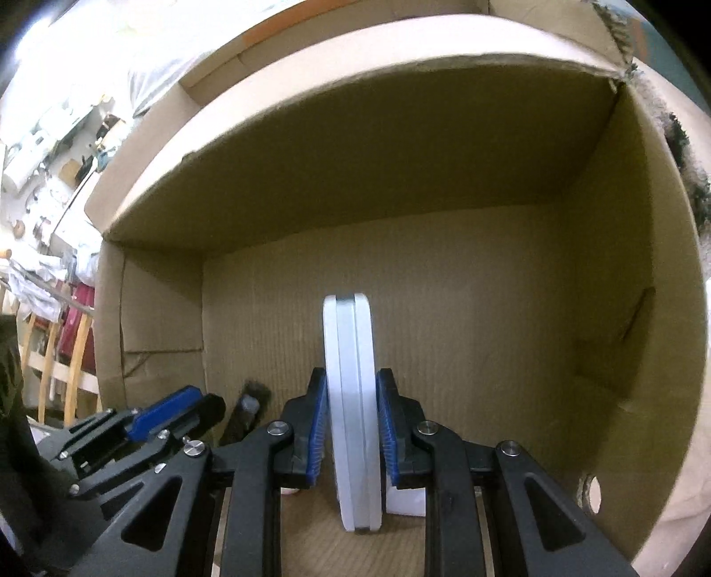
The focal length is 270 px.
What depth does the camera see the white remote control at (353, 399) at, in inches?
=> 4.2 in
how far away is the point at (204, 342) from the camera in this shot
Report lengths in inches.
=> 8.4 in
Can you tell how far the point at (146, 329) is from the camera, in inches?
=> 6.4 in
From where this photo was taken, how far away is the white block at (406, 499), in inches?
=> 4.6 in
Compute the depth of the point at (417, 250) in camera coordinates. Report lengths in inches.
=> 5.9 in
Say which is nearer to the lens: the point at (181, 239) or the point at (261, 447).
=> the point at (261, 447)
